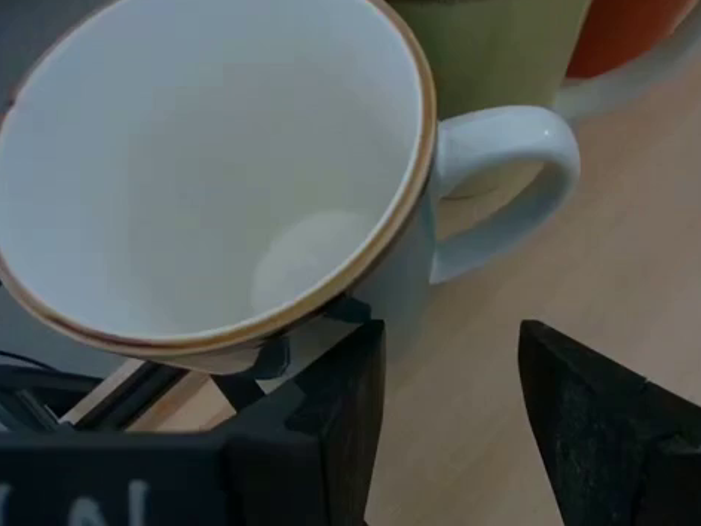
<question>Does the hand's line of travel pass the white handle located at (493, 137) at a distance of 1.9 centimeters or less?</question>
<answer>nope</answer>
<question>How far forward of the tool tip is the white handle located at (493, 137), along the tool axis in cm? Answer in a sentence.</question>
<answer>The along-axis distance from the fingertips to the white handle located at (493, 137) works out to 0.6 centimeters.</answer>
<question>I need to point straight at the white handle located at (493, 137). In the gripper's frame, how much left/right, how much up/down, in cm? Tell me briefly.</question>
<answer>You'd move 0.6 centimeters right and 4.6 centimeters up.</answer>
